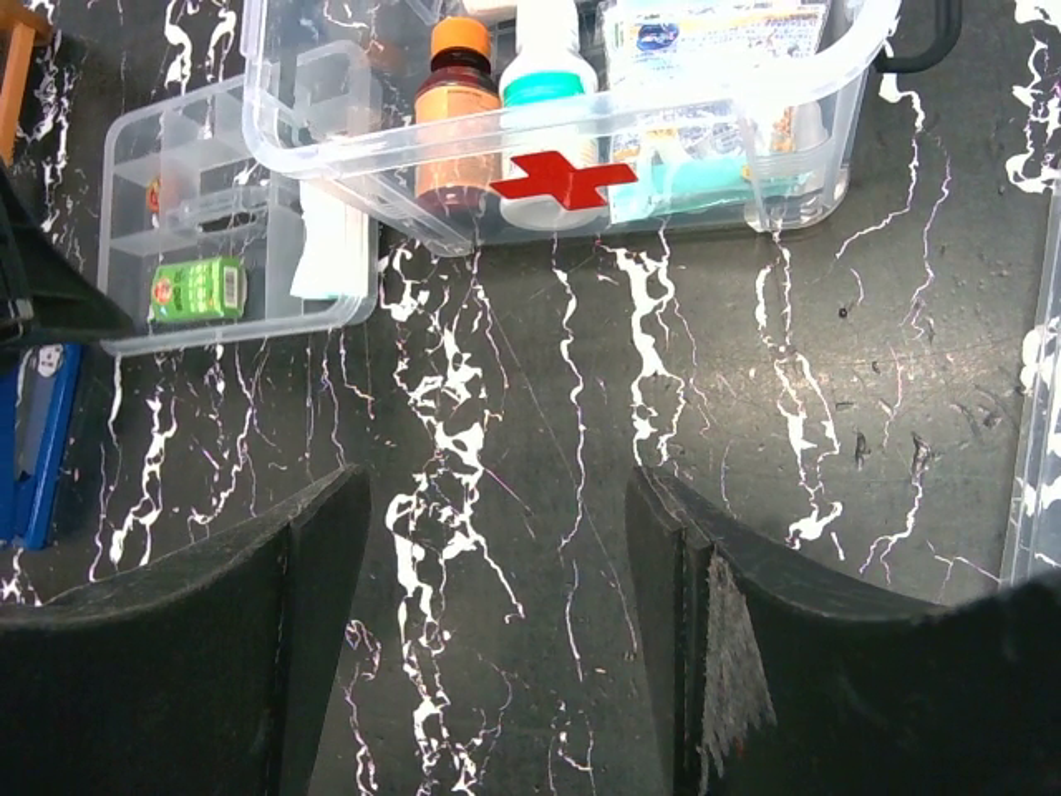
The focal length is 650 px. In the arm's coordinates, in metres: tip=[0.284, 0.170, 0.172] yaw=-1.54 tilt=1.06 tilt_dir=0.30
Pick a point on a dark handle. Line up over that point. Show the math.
Dark handle: at (907, 62)
Spot straight below the gripper: (653, 480)
Offset right in the image ≈ 0.111 m
Offset up in the image ≈ 0.173 m
Image right, in the arm's axes = (cos(yaw), sin(yaw)) = (cos(-1.54), sin(-1.54)) = (0.031, -1.000)
Image up, in the arm's axes = (-sin(yaw), cos(yaw)) = (1.000, 0.031)
Move = offset right × image right + offset up × image up = 0.111 × (0.031, -1.000) + 0.173 × (1.000, 0.031) = (0.176, -0.106) m
Goal = tip + move = (0.284, 0.170) + (0.176, -0.106) = (0.460, 0.064) m
Length of the move = √(0.176² + (-0.106)²) = 0.205 m
Lined up before moving (within 0.02 m)? 0.205 ≥ 0.02, so no
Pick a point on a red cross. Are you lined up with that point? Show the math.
Red cross: at (554, 178)
Spot straight below the gripper: (653, 480)
Offset right in the image ≈ -0.019 m
Offset up in the image ≈ 0.116 m
Image right, in the arm's axes = (cos(yaw), sin(yaw)) = (cos(-1.54), sin(-1.54)) = (0.031, -1.000)
Image up, in the arm's axes = (-sin(yaw), cos(yaw)) = (1.000, 0.031)
Move = offset right × image right + offset up × image up = -0.019 × (0.031, -1.000) + 0.116 × (1.000, 0.031) = (0.115, 0.023) m
Goal = tip + move = (0.284, 0.170) + (0.115, 0.023) = (0.399, 0.193) m
Length of the move = √(0.115² + 0.023²) = 0.117 m
Lined up (within 0.02 m)? 0.117 ≥ 0.02, so no
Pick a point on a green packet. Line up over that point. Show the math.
Green packet: at (201, 289)
Spot straight below the gripper: (653, 480)
Offset right in the image ≈ -0.252 m
Offset up in the image ≈ 0.110 m
Image right, in the arm's axes = (cos(yaw), sin(yaw)) = (cos(-1.54), sin(-1.54)) = (0.031, -1.000)
Image up, in the arm's axes = (-sin(yaw), cos(yaw)) = (1.000, 0.031)
Move = offset right × image right + offset up × image up = -0.252 × (0.031, -1.000) + 0.110 × (1.000, 0.031) = (0.102, 0.255) m
Goal = tip + move = (0.284, 0.170) + (0.102, 0.255) = (0.386, 0.425) m
Length of the move = √(0.102² + 0.255²) = 0.275 m
Lined up before moving (within 0.02 m)? 0.275 ≥ 0.02, so no
